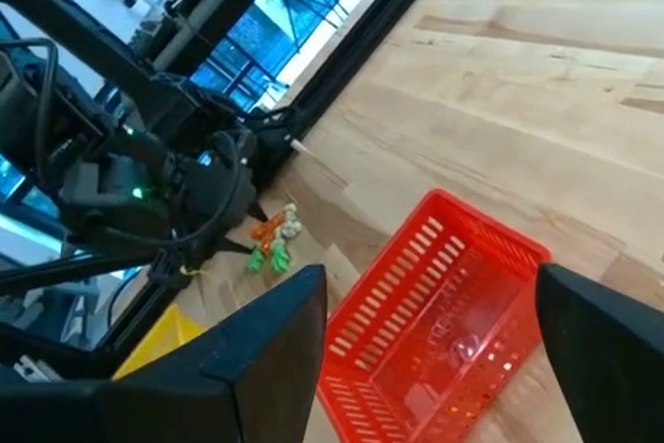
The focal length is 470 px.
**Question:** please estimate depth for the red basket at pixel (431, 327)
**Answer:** 33.2 cm.

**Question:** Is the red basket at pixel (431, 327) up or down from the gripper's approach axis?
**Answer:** Down.

